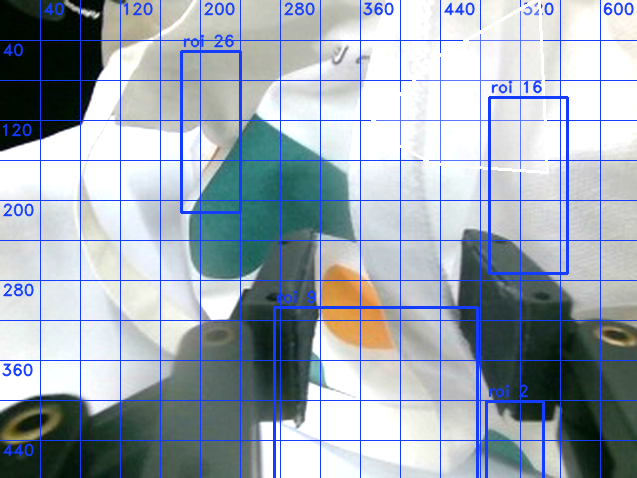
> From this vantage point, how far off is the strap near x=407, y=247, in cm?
Approximately 8.9 centimeters
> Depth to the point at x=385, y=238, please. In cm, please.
Approximately 9.2 centimeters
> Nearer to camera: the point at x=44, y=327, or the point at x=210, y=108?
The point at x=210, y=108
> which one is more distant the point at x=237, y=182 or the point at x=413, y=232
The point at x=237, y=182
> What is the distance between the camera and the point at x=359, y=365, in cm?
Approximately 22.6 centimeters
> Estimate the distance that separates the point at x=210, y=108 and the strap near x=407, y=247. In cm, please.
Approximately 18.2 centimeters
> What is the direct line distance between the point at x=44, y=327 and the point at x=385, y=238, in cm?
Approximately 27.4 centimeters
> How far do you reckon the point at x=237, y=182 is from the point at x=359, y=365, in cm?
Approximately 11.2 centimeters
